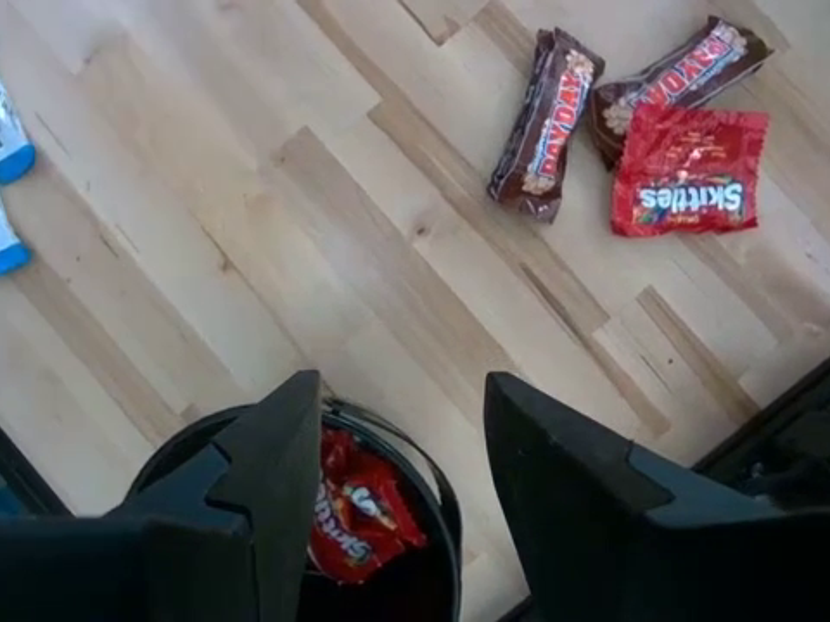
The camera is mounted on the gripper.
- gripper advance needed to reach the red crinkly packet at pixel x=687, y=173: 21.6 cm
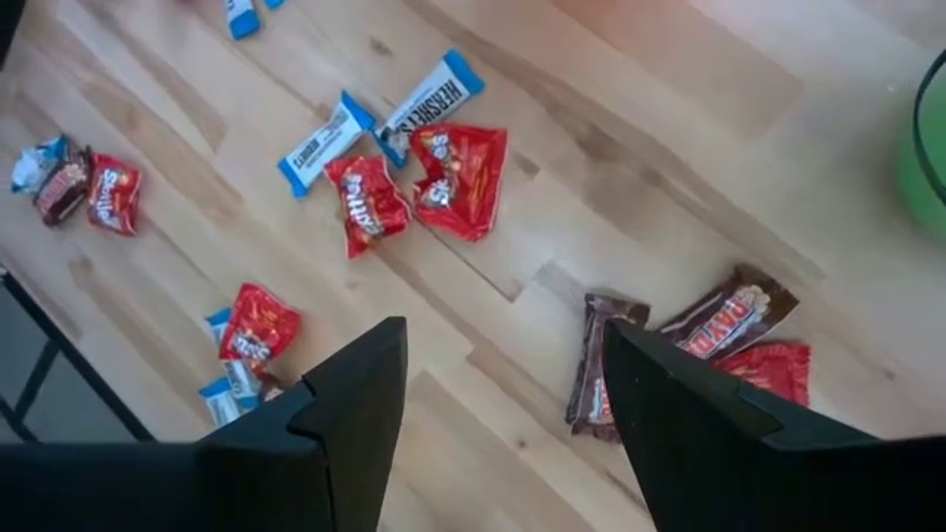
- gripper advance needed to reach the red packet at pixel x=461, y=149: 24.0 cm
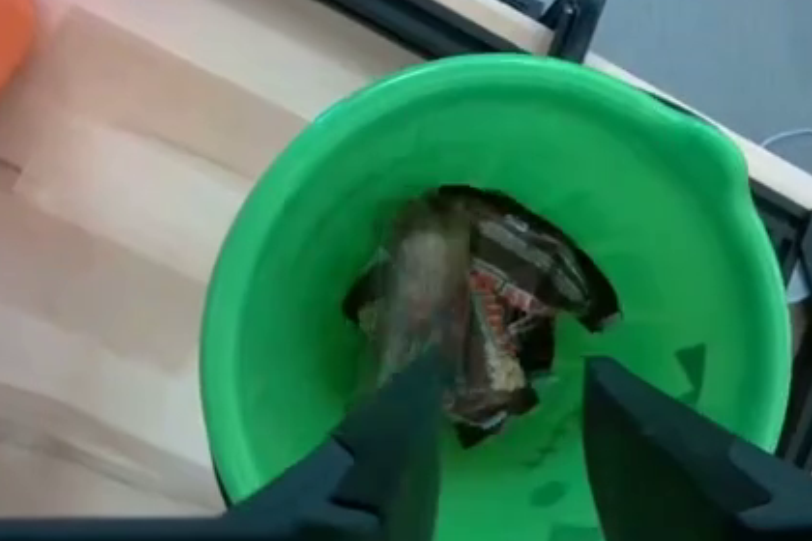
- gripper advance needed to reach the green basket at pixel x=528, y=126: 10.6 cm
